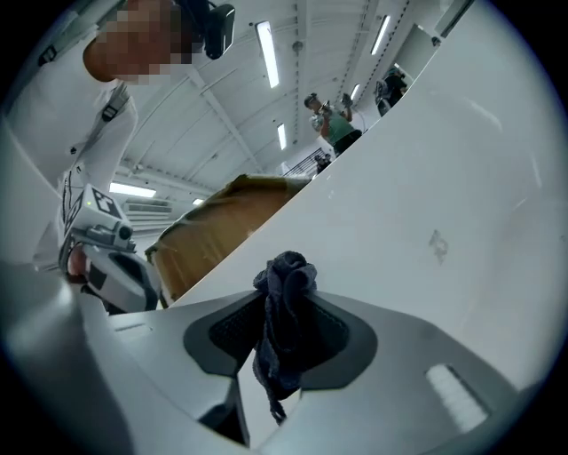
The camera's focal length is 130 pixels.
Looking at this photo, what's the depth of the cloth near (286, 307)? 8.8 centimetres
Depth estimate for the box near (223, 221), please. 25.4 centimetres
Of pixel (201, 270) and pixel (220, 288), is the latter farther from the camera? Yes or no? no
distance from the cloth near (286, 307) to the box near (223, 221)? 21.7 centimetres
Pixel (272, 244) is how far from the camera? 18.6 centimetres
